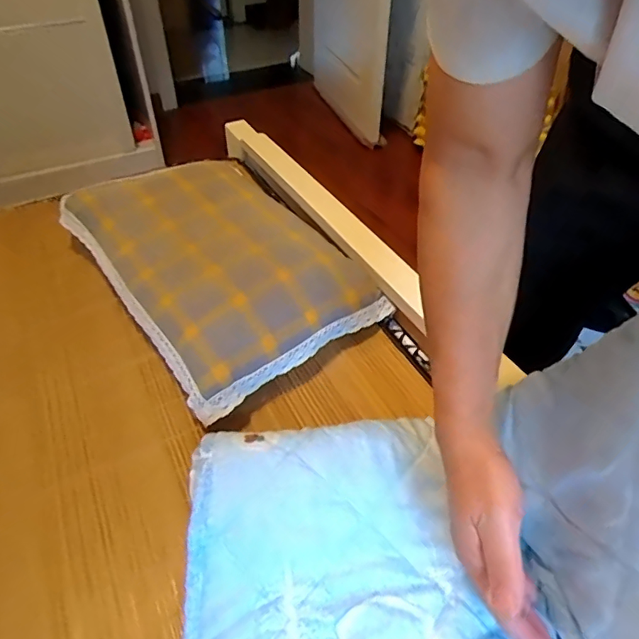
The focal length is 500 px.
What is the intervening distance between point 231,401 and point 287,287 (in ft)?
0.610

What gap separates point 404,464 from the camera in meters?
0.504

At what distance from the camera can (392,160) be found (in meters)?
2.086

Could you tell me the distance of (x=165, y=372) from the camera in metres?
0.732

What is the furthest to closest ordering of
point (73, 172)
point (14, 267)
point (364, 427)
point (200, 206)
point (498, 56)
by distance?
point (73, 172) → point (14, 267) → point (200, 206) → point (364, 427) → point (498, 56)

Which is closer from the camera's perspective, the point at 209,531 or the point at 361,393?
the point at 209,531

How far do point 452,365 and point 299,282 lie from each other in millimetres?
365

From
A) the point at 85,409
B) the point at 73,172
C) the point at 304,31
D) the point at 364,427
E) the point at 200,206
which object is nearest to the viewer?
the point at 364,427

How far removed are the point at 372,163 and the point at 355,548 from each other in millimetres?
1811

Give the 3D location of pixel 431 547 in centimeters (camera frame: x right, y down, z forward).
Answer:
(10.3, 20.9, 45.9)

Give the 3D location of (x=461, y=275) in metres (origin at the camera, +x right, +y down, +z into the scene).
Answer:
(0.115, -0.036, 0.405)

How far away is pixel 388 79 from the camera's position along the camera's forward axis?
1969mm

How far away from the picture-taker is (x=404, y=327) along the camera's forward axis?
2.502 ft

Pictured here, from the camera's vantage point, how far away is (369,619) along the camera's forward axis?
1.363ft

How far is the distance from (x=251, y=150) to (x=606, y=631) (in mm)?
1005

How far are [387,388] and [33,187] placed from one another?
82.17 inches

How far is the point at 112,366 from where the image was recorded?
28.48 inches

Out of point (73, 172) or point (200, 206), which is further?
point (73, 172)

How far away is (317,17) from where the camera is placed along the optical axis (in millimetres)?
2276

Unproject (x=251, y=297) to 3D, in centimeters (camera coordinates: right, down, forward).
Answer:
(-9.6, -3.1, 70.3)

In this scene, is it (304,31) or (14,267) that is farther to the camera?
(304,31)

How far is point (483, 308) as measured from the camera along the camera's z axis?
1.337 feet

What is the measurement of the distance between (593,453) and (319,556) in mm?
246
